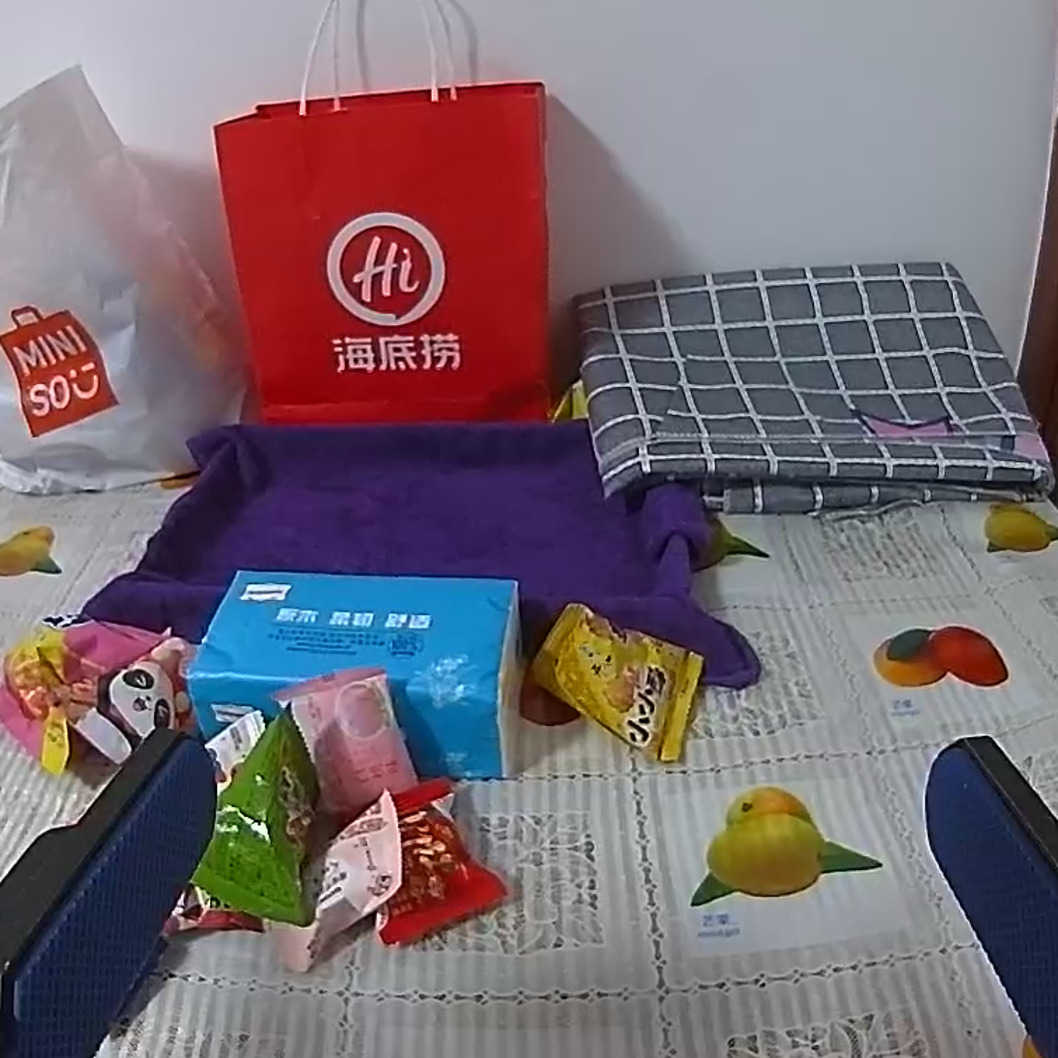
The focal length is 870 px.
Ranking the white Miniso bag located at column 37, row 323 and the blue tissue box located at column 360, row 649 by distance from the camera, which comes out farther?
white Miniso bag
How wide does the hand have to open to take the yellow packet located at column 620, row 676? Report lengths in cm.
5.1
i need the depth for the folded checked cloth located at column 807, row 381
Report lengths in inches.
25.3
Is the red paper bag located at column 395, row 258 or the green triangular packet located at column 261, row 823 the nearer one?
green triangular packet
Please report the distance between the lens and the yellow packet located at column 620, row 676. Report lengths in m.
0.409
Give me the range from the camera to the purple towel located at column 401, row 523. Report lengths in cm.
58.2
